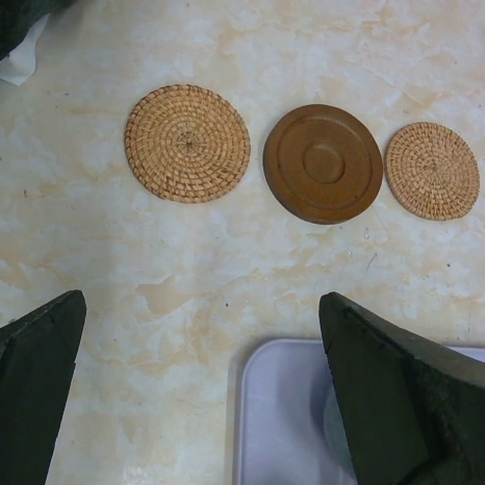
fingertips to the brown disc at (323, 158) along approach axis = 21.3 cm
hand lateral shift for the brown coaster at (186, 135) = Left: 1.4 cm
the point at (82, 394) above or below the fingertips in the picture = Below
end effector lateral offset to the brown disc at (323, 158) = Right: 10.6 cm
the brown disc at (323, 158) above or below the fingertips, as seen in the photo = Above
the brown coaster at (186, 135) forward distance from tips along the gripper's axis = 21.4 cm
